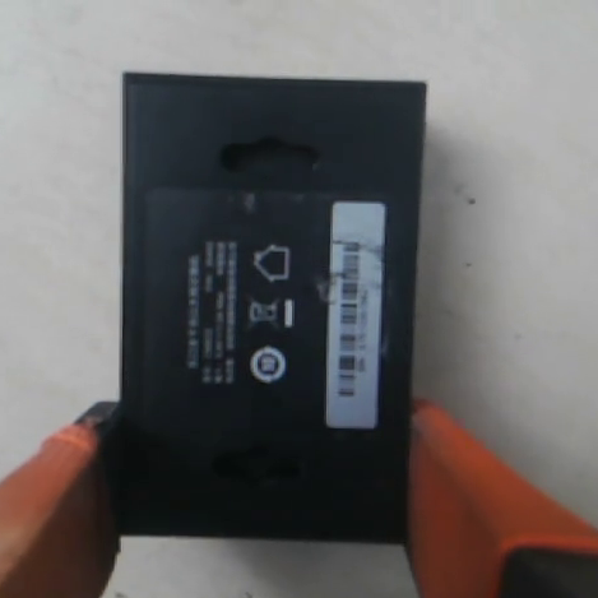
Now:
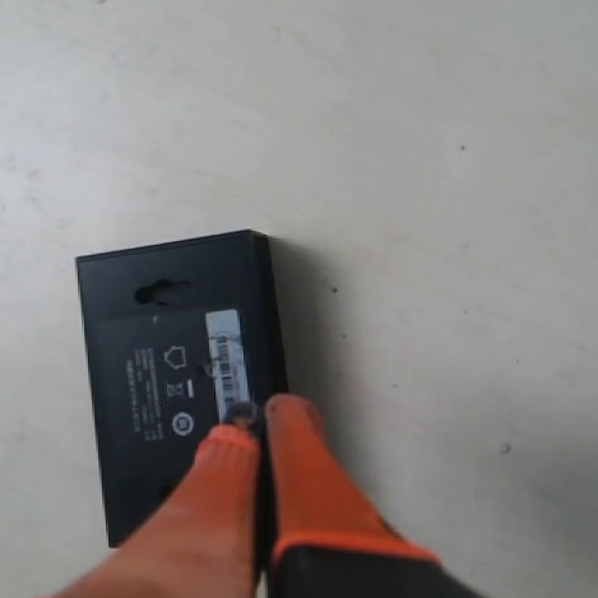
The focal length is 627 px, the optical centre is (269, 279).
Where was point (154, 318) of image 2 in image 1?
[249, 196]
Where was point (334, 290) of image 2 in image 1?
[471, 200]
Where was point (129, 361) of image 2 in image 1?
[195, 258]
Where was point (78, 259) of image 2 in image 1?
[127, 77]
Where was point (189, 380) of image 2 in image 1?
[289, 301]
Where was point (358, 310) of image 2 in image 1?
[498, 232]
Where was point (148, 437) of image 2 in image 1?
[208, 378]
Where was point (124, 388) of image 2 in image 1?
[181, 296]
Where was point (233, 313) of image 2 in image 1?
[379, 209]
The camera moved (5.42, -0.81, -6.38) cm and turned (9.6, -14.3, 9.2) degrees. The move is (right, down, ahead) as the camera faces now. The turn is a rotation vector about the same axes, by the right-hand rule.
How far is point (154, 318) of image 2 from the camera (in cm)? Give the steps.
Match in image 1: (249, 196)
Lens distortion: small
Corrected for the turn = (249, 196) rotated by (-9.6, 14.3, -9.2) degrees = (402, 293)
Parallax in x = 402 − 154 = 248 px
Pixels from centre = 402 − 269 = 133 px
Depth = (focal length × move right − pixels from centre × move ahead) ÷ parallax = (627 × 5.42 − 133 × (-6.38)) ÷ 248 = (3398.34 − (-848.54)) ÷ 248 = 4246.88 ÷ 248 = 17.1 cm
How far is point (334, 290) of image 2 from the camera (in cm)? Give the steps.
Match in image 1: (471, 200)
Lens distortion: small
Corrected for the turn = (471, 200) rotated by (-9.6, 14.3, -9.2) degrees = (650, 254)
Parallax in x = 650 − 334 = 316 px
Pixels from centre = 650 − 269 = 381 px
Depth = (focal length × move right − pixels from centre × move ahead) ÷ parallax = (627 × 5.42 − 381 × (-6.38)) ÷ 316 = (3398.34 − (-2430.78)) ÷ 316 = 5829.12 ÷ 316 = 18.4 cm
